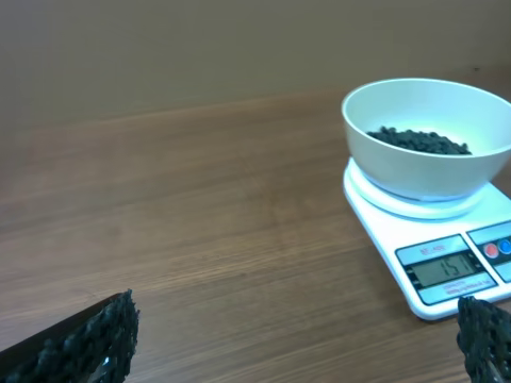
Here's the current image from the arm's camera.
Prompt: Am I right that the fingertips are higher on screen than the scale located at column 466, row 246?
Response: No.

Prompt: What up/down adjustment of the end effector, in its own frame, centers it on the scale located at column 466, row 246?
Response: Shift 4.1 in down.

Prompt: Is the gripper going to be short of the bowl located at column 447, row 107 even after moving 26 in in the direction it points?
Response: no

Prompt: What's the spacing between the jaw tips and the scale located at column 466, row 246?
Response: The gap is 9.9 in.

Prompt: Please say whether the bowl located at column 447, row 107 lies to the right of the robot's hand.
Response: yes

